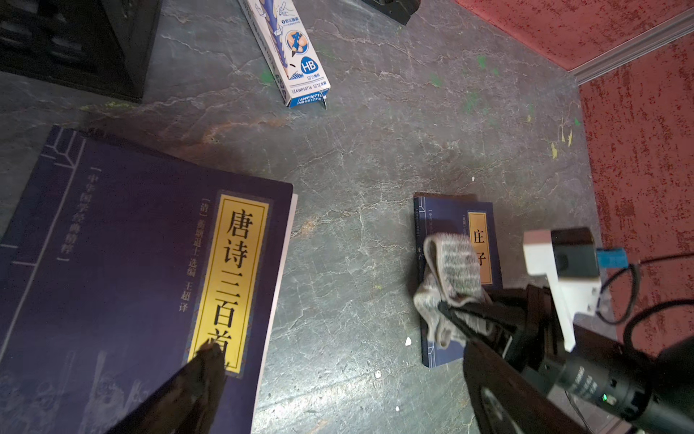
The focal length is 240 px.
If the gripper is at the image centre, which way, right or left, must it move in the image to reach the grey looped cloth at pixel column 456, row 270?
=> right
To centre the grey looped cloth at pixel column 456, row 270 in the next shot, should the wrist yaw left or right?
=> right
